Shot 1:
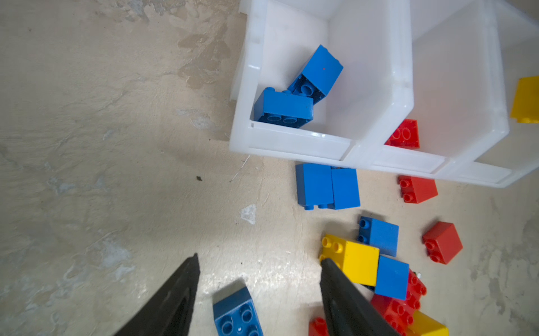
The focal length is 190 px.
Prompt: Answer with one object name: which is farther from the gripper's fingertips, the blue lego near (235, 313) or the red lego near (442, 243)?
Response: The red lego

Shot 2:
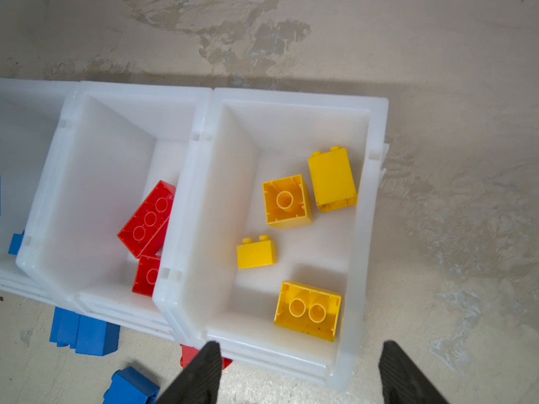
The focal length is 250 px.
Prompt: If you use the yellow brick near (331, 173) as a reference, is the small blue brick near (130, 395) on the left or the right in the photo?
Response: Left

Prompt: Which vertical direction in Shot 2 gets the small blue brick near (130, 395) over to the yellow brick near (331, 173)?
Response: Up

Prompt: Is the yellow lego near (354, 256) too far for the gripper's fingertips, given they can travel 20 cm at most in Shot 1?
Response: No

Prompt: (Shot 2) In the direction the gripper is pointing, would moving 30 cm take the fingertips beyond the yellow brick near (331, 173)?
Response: Yes

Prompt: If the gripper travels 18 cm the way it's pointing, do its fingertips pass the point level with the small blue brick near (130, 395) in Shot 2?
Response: Yes

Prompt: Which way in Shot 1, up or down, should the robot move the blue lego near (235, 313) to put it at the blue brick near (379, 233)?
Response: Up

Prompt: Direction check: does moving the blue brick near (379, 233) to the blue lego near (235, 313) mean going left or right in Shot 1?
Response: Left

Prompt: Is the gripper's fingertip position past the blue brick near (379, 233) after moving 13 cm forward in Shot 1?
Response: Yes

